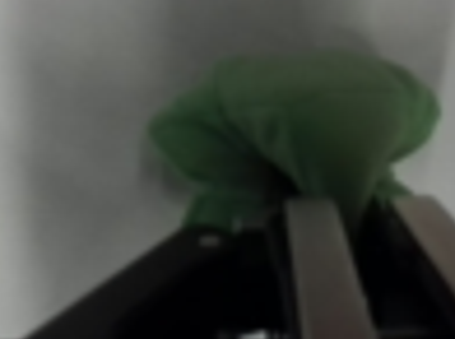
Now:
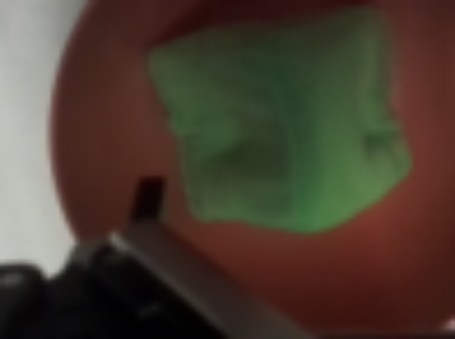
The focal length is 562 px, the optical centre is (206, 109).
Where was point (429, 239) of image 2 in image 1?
out of view
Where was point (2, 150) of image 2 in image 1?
out of view
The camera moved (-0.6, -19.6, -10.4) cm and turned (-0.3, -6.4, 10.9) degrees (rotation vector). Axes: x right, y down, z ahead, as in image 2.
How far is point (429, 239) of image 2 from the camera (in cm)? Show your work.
Same point in image 1: out of view, so can't triangulate
Depth ≈ 22.4 cm
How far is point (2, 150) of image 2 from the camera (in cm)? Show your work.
Same point in image 1: out of view, so can't triangulate
Depth ≈ 24.9 cm
